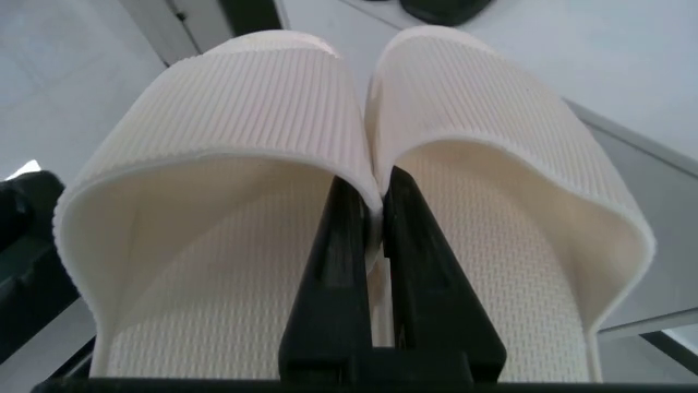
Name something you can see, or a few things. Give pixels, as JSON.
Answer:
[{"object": "slippers", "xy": [251, 142]}]

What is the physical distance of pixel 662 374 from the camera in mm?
645
